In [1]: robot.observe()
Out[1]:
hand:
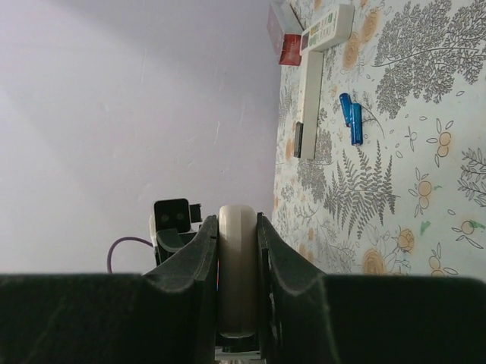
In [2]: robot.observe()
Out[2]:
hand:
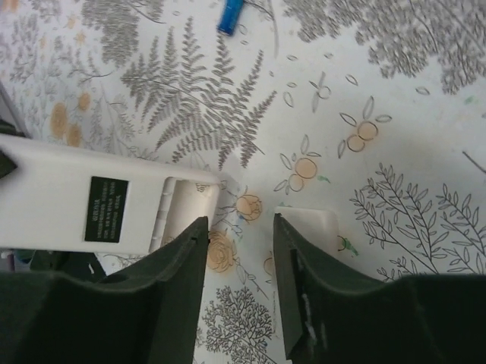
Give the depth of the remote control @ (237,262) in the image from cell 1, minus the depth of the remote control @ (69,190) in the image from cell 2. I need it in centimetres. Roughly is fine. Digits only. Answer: -3
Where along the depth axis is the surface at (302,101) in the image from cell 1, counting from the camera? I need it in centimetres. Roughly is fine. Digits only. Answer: 43
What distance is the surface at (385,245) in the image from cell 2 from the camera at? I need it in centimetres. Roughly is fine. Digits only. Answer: 14
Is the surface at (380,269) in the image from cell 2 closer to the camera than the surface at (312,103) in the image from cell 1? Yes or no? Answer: yes
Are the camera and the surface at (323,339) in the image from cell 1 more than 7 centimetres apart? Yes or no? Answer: no
